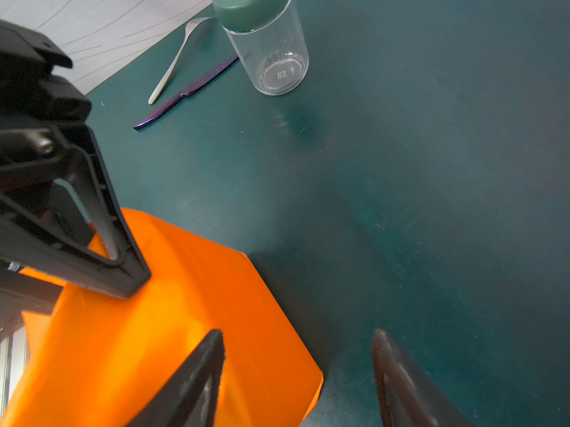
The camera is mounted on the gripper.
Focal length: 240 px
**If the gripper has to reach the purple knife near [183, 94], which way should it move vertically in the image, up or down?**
Up

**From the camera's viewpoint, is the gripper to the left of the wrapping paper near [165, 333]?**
No

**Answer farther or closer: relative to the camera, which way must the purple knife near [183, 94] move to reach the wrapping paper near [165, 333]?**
Closer

